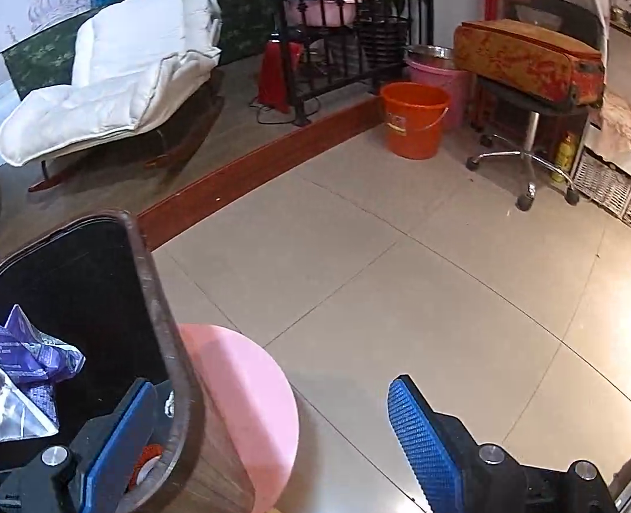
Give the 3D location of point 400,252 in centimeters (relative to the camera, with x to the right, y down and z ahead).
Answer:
(25.5, -1.4, 106.9)

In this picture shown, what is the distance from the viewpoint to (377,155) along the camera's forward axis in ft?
4.806

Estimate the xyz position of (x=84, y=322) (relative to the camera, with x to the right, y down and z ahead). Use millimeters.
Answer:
(-269, 74, 358)

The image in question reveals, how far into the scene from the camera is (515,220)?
1.147m

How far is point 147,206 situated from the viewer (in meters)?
1.100

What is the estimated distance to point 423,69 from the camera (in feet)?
4.739

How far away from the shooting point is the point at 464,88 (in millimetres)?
1446

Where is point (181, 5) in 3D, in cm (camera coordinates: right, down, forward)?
(-58.3, -121.4, 133.7)

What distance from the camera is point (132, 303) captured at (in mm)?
373

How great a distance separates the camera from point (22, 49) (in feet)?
4.303

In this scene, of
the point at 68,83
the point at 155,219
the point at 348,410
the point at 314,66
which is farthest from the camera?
the point at 68,83

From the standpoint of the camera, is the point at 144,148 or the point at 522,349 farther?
the point at 144,148

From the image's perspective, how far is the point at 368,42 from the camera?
4.890ft

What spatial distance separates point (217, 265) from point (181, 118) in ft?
2.327

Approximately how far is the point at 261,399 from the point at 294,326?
1.405 ft

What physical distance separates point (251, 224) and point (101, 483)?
45.86 inches

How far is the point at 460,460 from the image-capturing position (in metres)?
0.071

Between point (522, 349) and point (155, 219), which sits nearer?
point (522, 349)

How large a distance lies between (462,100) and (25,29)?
2.682m

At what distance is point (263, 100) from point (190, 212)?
73.0 centimetres

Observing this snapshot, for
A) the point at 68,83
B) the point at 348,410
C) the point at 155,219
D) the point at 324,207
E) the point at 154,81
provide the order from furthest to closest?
the point at 68,83 → the point at 324,207 → the point at 155,219 → the point at 154,81 → the point at 348,410

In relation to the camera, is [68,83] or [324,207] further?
[68,83]

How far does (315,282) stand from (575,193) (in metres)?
1.141
